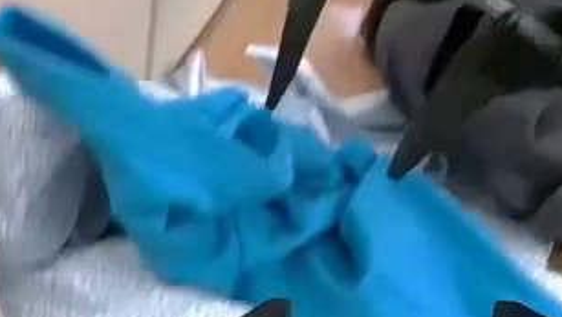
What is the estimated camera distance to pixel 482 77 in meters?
0.241

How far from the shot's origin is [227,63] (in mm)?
517

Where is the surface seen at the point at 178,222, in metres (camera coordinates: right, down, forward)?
(-0.040, 0.026, 0.237)

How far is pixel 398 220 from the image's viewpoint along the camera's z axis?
0.265 m

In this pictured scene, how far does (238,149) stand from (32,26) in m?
0.083

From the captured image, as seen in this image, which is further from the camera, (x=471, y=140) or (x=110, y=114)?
(x=471, y=140)

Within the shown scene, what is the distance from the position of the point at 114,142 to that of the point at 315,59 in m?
0.356

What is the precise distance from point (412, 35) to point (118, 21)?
200mm

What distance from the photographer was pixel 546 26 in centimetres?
23.5

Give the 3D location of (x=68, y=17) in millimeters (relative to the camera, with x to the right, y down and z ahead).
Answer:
(-143, -94, 425)

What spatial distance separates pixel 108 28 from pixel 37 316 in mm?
232

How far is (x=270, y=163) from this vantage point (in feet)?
0.824

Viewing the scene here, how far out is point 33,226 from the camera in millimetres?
232

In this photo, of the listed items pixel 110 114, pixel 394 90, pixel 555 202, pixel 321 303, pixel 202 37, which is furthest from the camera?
pixel 202 37

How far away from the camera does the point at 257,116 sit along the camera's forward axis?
26.8 centimetres

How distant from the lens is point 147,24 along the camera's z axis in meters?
0.413

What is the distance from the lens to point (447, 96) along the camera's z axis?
0.815 feet

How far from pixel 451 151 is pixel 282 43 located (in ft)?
0.587

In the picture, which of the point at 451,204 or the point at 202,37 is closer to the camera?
the point at 451,204

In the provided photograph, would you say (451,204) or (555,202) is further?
(555,202)

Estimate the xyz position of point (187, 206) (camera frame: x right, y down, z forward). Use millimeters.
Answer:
(-36, 19, 230)

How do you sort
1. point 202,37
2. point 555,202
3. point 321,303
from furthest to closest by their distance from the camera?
point 202,37, point 555,202, point 321,303

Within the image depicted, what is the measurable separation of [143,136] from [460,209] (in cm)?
14.9
